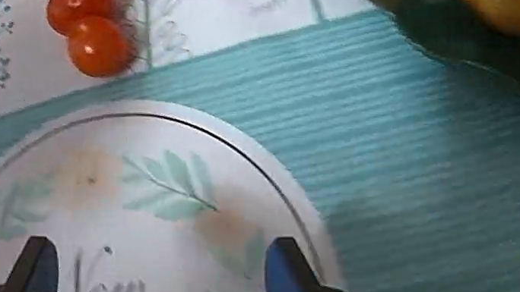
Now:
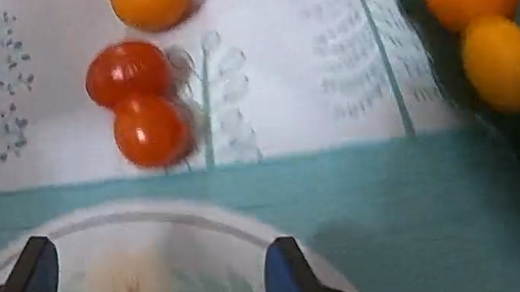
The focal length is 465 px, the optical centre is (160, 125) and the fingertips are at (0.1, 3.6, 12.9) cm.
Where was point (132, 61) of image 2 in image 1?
out of view
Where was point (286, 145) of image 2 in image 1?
[212, 43]
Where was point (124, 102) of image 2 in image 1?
[74, 26]
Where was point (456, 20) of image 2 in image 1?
out of view
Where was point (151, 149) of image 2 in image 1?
[98, 61]
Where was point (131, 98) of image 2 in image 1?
[80, 22]
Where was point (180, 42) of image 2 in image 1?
out of view
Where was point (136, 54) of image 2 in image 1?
out of view
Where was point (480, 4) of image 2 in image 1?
out of view
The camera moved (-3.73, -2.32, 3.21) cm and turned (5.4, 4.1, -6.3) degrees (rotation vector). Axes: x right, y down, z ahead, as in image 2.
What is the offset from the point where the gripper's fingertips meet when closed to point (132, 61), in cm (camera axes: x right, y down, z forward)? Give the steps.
Match in image 1: out of view, so can't triangulate
Estimated depth ≈ 18.8 cm
Right of the camera = (x − centre x) × depth ÷ focal length = (132 − 160) × 18.8 ÷ 465 = -1.1 cm
Down from the camera = (y − centre y) × depth ÷ focal length = (61 − 125) × 18.8 ÷ 465 = -2.6 cm
Offset = (right, down, depth) − fingertips = (-1.1, -2.6, 18.8) − (0.1, 3.6, 12.9) = (-1.2, -6.2, 5.9) cm
Would closing now pinch that exact spot? no
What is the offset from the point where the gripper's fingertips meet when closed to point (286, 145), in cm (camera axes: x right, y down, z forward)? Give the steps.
Match in image 1: (212, 43)
Lens distortion: small
Without the rotation = (212, 43) rotated by (-5.4, -4.1, 6.3) degrees = (184, 92)
Parallax in x = 184 − 286 = -102 px
Pixels from centre = 184 − 160 = 24 px
Depth = (focal length × move right − pixels from centre × move ahead) ÷ parallax = (465 × (-3.73) − 24 × 3.21) ÷ (-102) = (-1734.45 − 77.04) ÷ (-102) = -1811.49 ÷ (-102) = 17.8 cm
Right of the camera = (x − centre x) × depth ÷ focal length = (286 − 160) × 17.8 ÷ 465 = 4.8 cm
Down from the camera = (y − centre y) × depth ÷ focal length = (145 − 125) × 17.8 ÷ 465 = 0.8 cm
Offset = (right, down, depth) − fingertips = (4.8, 0.8, 17.8) − (0.1, 3.6, 12.9) = (4.7, -2.8, 4.9) cm
Would closing now pinch that exact spot? no
